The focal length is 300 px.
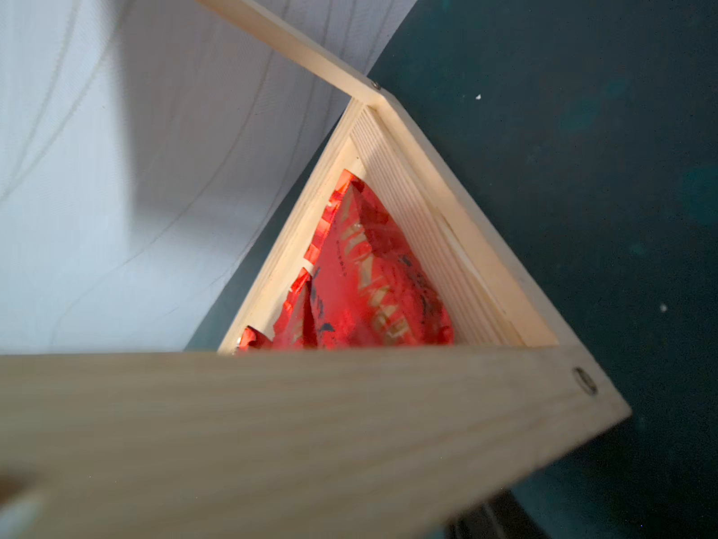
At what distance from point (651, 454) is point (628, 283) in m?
0.043

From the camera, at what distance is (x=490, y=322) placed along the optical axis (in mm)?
97

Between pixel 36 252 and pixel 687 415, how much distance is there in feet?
1.741

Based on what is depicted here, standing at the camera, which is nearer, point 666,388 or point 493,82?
point 666,388

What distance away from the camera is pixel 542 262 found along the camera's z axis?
0.109m

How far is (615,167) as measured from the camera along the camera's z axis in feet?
0.318

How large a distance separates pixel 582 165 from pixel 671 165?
0.022 m

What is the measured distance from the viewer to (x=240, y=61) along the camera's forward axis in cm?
22.0

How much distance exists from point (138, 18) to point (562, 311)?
0.919 feet

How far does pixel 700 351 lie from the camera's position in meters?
0.077

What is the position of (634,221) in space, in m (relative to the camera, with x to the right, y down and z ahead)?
(0.083, -0.013, 0.091)

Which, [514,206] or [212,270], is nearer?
[514,206]

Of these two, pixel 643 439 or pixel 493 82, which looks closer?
pixel 643 439

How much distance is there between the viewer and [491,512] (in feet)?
0.201

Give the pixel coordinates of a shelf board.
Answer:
(247,442)

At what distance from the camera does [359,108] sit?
168mm

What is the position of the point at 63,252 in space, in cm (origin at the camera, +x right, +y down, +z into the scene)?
(-34.8, -1.8, 35.1)

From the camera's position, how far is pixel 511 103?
12.9cm
